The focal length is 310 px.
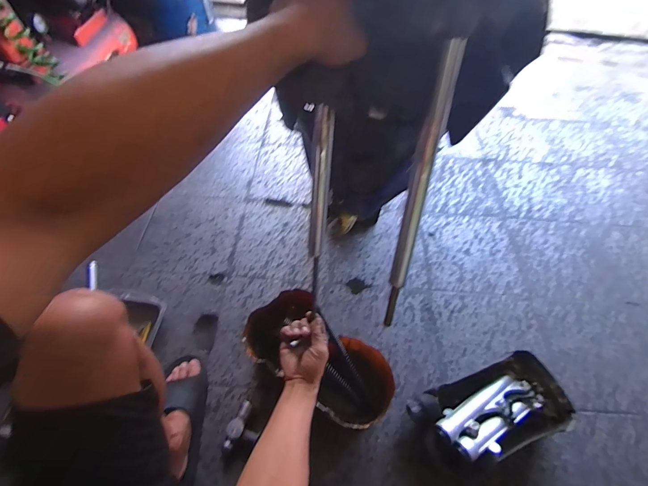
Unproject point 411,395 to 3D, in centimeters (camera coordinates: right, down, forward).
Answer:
(21.8, 37.9, 78.1)

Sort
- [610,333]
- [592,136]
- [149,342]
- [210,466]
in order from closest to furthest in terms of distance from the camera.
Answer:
[210,466], [149,342], [610,333], [592,136]

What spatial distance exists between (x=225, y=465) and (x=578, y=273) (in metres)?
1.121

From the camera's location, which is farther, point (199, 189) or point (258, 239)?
point (199, 189)

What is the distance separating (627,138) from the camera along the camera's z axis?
135.7 centimetres

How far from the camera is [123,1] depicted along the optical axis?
120.8cm

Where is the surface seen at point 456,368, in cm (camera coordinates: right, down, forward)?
(34.4, 32.6, 81.6)

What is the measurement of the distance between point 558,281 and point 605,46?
75.33 inches

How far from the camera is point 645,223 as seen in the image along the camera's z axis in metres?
1.103

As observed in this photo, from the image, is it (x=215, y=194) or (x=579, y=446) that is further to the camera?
(x=215, y=194)

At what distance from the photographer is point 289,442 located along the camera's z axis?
483 mm

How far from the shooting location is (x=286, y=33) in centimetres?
25.2

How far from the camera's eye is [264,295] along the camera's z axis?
90.9cm

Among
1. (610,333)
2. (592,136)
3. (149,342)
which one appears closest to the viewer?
(149,342)

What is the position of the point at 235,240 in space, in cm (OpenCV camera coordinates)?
(-28.2, -0.6, 100.1)

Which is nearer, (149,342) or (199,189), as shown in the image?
(149,342)

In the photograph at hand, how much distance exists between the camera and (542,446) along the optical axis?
2.332ft

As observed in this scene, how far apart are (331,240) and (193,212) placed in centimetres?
47.0

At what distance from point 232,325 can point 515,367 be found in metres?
0.732

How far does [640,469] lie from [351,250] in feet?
2.780

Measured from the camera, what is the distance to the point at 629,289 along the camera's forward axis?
96.4 centimetres

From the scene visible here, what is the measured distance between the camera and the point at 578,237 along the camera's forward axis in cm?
106.5

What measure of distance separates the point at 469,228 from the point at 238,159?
871mm
